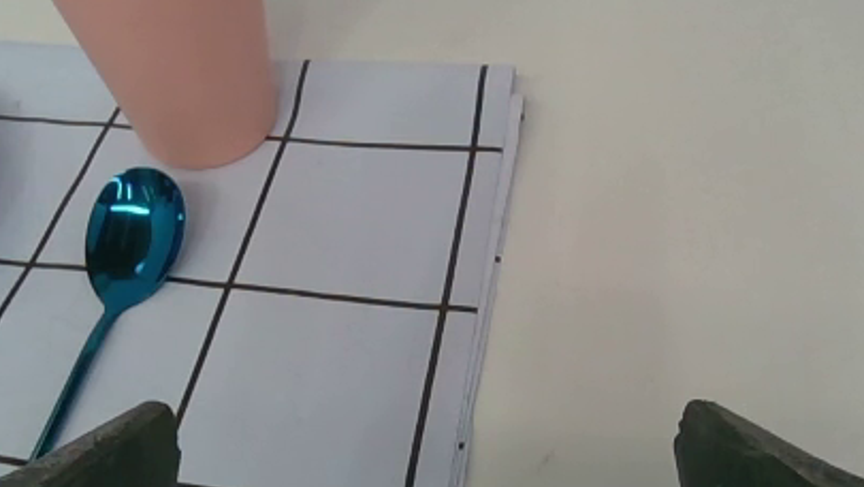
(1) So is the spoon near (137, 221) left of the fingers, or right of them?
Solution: left
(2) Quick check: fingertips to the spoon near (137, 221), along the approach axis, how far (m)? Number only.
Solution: 0.141
